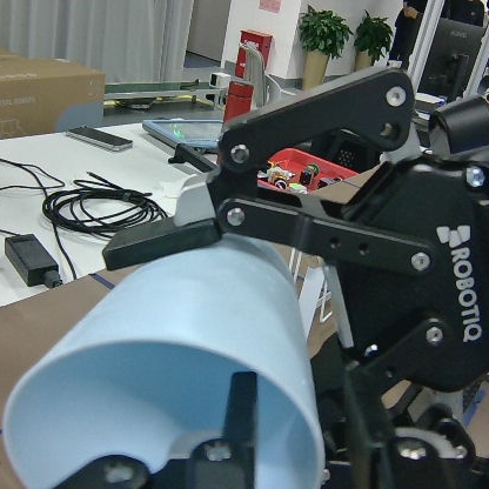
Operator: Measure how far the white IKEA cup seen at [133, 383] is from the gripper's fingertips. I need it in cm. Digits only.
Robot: 5.9
